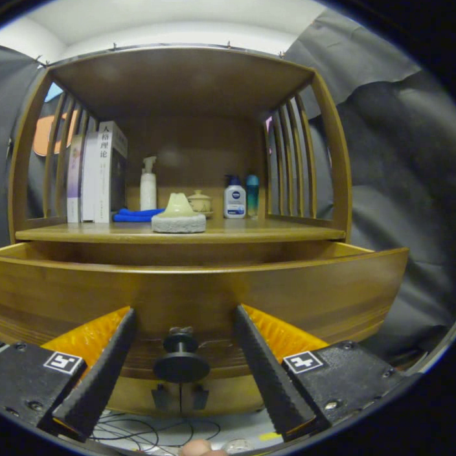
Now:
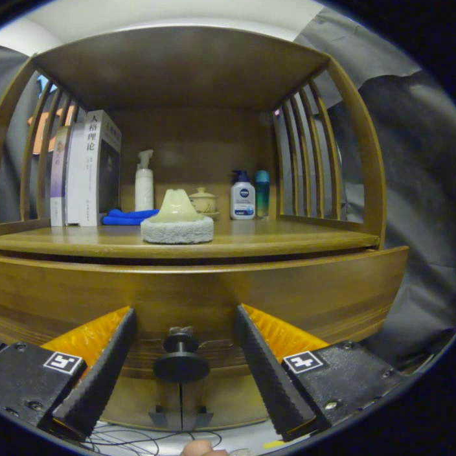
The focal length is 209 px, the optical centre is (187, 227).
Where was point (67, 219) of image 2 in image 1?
[82, 217]
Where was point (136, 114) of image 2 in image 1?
[140, 123]
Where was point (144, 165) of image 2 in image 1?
[148, 170]
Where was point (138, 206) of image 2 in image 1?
[143, 206]
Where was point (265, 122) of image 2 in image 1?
[257, 131]
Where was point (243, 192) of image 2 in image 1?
[235, 194]
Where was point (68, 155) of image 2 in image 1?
[83, 161]
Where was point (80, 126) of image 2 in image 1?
[93, 135]
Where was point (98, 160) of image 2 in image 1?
[110, 166]
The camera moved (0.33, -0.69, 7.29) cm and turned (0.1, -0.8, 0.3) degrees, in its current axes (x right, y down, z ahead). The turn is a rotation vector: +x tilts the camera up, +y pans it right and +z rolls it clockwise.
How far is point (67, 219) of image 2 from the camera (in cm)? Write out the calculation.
In image 1: (82, 217)
Lens distortion: too large to triangulate
Depth ≈ 35.5 cm
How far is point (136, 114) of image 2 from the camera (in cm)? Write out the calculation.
In image 1: (140, 123)
Lens distortion: too large to triangulate
Depth ≈ 48.3 cm
